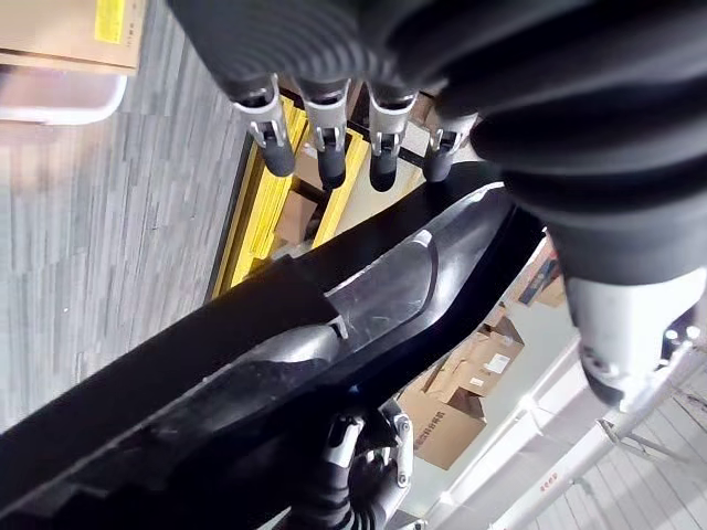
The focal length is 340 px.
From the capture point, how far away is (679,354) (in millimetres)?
187

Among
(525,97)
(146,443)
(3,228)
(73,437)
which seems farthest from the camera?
(3,228)

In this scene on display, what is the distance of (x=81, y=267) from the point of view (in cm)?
100.9

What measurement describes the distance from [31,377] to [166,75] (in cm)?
97.2

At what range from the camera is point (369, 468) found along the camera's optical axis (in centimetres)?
26.6

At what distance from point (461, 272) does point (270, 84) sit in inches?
8.78

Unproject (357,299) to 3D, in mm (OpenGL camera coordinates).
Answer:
(0, -11, -243)

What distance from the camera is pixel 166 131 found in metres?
1.104

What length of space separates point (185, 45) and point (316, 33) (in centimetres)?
126.6

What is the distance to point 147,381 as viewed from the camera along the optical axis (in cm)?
14.9

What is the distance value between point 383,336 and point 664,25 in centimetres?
25.1

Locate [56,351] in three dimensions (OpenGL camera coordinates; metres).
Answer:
(-0.926, -0.207, -1.055)

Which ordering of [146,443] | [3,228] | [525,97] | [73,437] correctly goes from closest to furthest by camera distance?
[525,97] < [73,437] < [146,443] < [3,228]

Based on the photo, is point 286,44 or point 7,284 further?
point 7,284

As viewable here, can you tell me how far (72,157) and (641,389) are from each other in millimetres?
1128

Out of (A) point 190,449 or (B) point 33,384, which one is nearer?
(A) point 190,449

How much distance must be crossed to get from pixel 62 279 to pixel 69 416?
1084mm

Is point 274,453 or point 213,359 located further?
point 274,453

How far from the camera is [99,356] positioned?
1.285 metres

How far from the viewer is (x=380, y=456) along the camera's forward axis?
266 mm

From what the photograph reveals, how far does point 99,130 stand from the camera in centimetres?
87.3

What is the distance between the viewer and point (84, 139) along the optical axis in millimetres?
844

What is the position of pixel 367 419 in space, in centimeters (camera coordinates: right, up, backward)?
(0.8, -10.5, -26.6)
